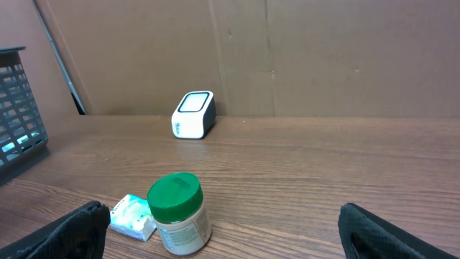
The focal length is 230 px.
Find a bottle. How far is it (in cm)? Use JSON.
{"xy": [175, 195], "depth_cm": 27.4}
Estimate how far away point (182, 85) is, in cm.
72.7
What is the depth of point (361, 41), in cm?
49.3
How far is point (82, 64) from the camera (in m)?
0.87
